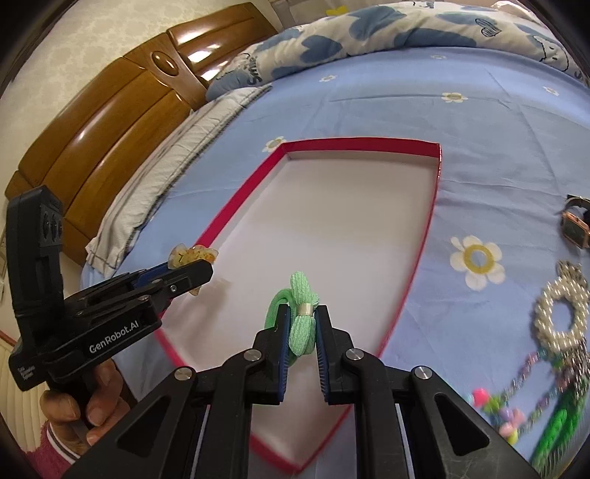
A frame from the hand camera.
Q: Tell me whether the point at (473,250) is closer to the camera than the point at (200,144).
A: yes
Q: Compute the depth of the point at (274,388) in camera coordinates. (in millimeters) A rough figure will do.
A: 63 mm
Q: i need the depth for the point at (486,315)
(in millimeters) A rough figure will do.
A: 108 mm
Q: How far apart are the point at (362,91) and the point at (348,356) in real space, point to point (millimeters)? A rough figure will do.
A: 456 mm
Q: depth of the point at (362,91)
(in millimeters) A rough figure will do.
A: 347 mm
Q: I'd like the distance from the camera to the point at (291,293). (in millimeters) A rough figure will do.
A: 131 mm
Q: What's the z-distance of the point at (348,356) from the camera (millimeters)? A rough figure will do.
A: 73 mm
